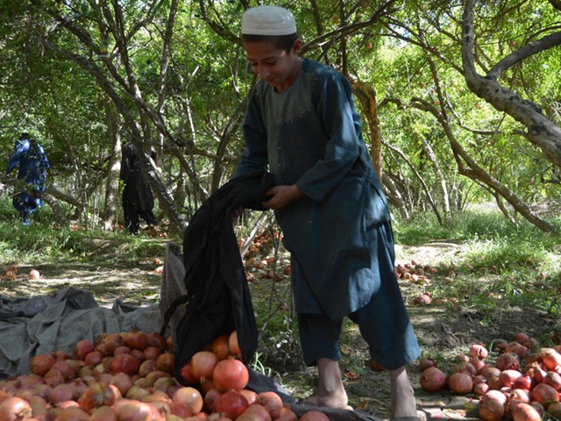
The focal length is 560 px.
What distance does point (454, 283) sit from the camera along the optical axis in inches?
229

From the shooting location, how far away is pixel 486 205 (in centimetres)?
3281

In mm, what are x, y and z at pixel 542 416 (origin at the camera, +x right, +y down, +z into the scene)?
(1172, 921, 2482)

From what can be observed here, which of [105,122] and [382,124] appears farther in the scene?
[382,124]

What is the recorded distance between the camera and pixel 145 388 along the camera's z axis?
2411mm

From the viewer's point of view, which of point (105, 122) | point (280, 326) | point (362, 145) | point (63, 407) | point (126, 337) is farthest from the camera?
point (105, 122)

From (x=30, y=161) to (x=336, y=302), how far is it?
29.9ft

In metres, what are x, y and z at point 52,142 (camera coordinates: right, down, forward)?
(-4.69, -1.40, 11.70)

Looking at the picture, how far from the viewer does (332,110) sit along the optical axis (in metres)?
2.38

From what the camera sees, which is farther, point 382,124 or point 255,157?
point 382,124

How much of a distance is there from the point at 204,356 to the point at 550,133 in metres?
2.09

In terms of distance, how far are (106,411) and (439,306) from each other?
343 cm

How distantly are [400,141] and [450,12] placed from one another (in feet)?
24.6

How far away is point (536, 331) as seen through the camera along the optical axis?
387 cm

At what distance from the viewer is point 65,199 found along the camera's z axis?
34.0 feet

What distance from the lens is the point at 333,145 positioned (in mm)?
2319

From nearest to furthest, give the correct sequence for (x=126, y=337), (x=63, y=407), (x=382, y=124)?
1. (x=63, y=407)
2. (x=126, y=337)
3. (x=382, y=124)

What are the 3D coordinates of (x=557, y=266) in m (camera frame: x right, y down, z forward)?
(3.10, 0.62, 6.18)

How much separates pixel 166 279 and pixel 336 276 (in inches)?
41.7

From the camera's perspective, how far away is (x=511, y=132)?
9951mm

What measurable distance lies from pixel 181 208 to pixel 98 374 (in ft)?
5.01

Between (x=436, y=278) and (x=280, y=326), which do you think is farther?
(x=436, y=278)

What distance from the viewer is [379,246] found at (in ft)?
8.07
